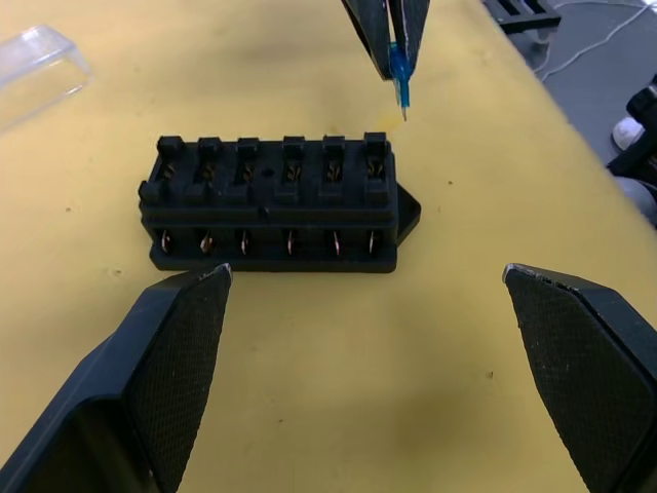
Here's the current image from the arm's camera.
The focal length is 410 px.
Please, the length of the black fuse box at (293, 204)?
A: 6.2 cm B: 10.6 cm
B
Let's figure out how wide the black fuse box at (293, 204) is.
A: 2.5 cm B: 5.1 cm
B
